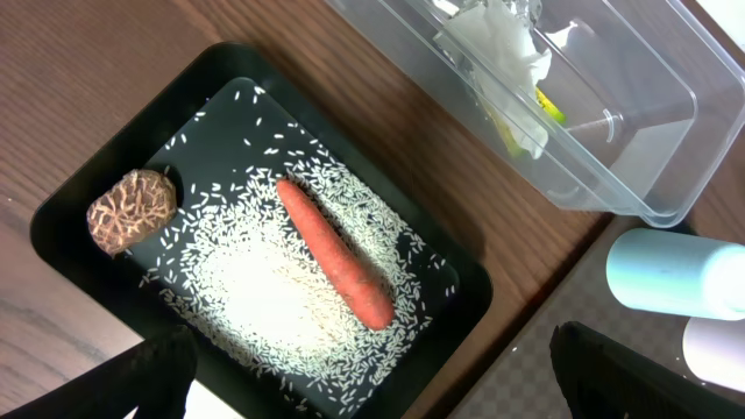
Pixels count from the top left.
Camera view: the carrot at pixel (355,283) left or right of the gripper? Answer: left
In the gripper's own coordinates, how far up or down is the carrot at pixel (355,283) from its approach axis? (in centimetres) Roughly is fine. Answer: down: 10 cm
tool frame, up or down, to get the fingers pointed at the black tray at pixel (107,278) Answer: down
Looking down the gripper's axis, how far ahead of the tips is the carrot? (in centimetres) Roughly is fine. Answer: ~15 cm
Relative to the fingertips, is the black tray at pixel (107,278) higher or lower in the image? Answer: higher
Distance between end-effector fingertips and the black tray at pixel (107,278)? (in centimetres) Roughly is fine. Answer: ~25 cm
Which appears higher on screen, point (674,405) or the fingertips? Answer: the fingertips
